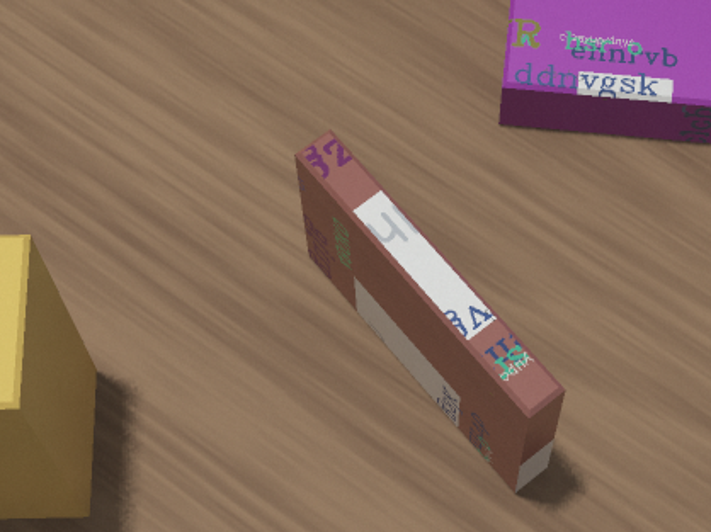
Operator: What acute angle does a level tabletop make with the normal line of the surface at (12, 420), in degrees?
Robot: 0 deg.
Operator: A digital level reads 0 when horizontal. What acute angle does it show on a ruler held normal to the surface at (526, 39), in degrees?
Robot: 90 deg.
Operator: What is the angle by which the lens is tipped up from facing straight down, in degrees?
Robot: 24 deg.
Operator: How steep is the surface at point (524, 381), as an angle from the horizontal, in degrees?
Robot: 0 deg.
